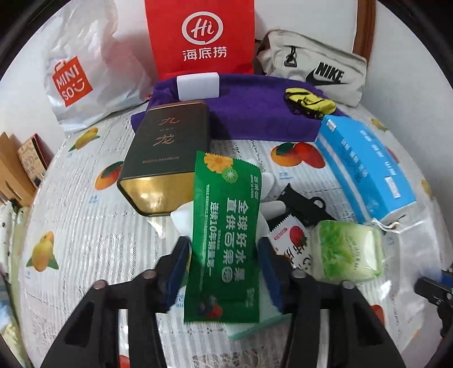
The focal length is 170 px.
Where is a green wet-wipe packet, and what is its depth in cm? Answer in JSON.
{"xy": [222, 291], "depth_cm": 10.1}
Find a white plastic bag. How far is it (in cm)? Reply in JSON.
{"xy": [117, 81], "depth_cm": 23.5}
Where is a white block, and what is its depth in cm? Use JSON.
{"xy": [200, 86], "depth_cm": 28.0}
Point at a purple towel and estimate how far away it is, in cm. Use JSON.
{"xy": [257, 96], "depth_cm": 31.5}
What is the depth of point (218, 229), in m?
0.11
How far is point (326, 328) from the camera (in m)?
0.10
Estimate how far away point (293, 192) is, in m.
0.18
